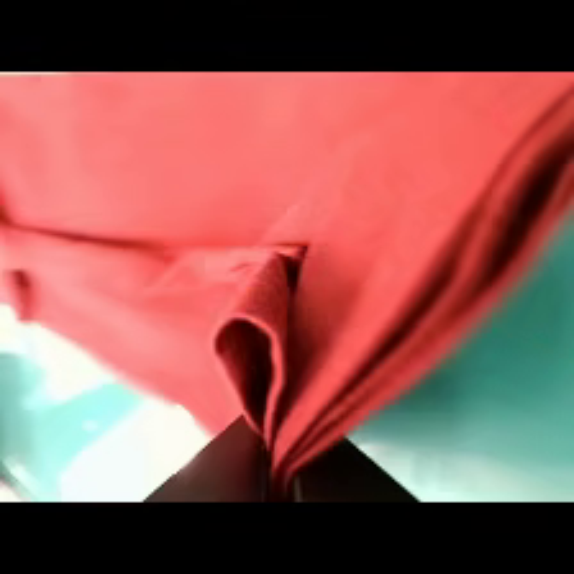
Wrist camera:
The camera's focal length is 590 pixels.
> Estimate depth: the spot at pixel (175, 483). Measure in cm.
11.4
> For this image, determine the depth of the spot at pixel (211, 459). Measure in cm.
12.4
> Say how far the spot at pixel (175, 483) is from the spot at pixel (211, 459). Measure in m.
0.011
